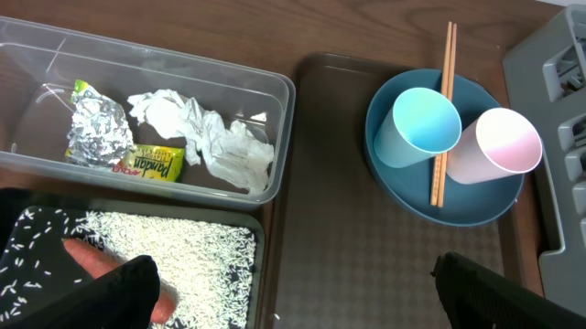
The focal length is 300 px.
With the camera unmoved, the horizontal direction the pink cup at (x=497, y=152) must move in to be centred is left.
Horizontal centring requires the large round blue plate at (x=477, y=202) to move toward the left.
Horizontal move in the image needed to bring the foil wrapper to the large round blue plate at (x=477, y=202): right.
